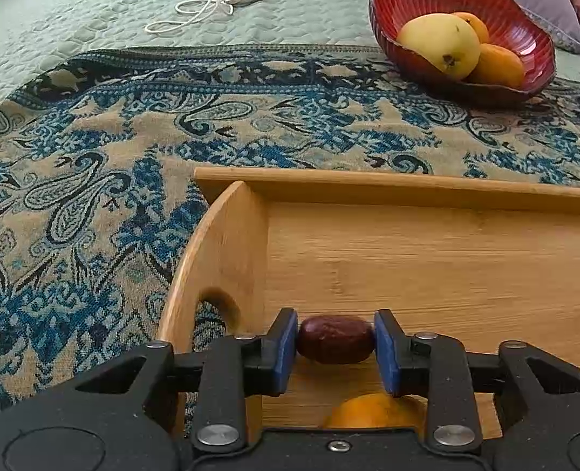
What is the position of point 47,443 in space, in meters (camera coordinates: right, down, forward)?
(-0.043, 0.036, 0.053)

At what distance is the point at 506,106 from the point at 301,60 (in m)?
0.213

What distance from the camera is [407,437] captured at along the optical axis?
0.197 feet

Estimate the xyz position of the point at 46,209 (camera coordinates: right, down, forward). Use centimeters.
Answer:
(-16.3, -1.6, 23.2)

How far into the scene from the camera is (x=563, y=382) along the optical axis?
72mm

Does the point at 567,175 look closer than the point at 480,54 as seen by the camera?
Yes

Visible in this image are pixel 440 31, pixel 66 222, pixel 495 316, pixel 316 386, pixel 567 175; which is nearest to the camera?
pixel 316 386

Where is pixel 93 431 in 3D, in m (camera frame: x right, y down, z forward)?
(-0.036, 0.034, 0.059)

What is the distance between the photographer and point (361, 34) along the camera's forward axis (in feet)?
1.523

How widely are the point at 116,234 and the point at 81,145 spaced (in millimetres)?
112

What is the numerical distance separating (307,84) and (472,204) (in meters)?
0.188

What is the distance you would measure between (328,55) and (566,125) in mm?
263

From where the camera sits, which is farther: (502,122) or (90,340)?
(502,122)

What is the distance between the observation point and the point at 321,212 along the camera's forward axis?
225 mm

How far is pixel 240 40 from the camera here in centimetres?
43.0

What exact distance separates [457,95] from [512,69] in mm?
82

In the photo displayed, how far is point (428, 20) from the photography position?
0.335m

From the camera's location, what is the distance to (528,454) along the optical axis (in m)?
0.049

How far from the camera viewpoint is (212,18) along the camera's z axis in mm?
505

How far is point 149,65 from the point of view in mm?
367

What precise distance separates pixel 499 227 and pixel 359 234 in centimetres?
9.0

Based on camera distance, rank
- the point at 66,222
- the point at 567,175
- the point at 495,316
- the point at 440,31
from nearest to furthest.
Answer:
the point at 495,316 < the point at 66,222 < the point at 567,175 < the point at 440,31

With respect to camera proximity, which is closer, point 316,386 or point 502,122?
point 316,386
